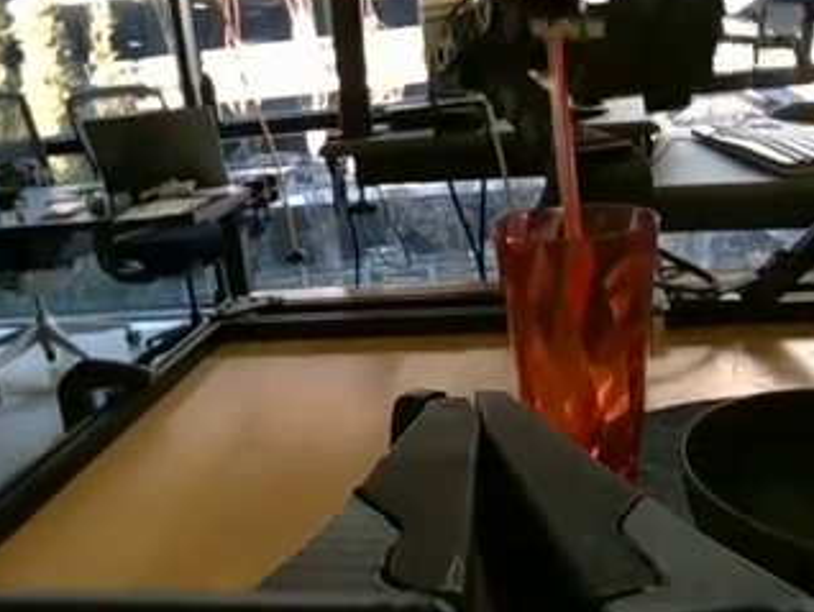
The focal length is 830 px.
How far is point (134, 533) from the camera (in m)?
0.494
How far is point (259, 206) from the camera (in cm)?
226.8
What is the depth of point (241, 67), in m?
3.345
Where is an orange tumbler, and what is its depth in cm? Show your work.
Location: (579, 277)
Edges: (510, 343), (648, 343)
Span in the image = 648 − 510 = 138 px
True span ≈ 7.6 cm
Depth = focal length × true span / span in the image = 830 × 7.6 / 138 = 45.7 cm
